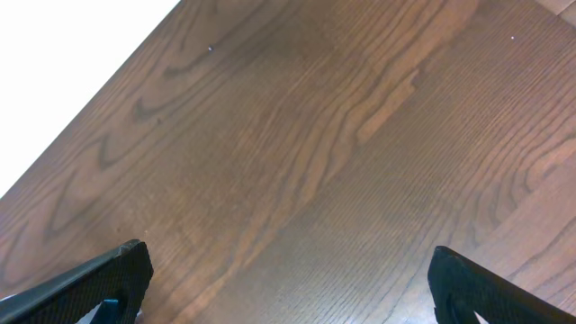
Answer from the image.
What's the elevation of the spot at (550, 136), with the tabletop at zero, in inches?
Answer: 0.0 inches.
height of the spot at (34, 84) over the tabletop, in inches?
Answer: 3.6 inches.
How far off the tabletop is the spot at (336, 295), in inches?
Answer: 0.0 inches.
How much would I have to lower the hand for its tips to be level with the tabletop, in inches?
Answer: 11.4 inches.
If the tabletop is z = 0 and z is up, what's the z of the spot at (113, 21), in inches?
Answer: 2.6 inches.
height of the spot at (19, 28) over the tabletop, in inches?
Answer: 5.6 inches.
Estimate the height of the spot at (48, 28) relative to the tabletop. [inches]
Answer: 4.8 inches.
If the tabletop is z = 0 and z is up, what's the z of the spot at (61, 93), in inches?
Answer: 2.1 inches.
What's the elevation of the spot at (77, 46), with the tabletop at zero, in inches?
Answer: 3.2 inches.
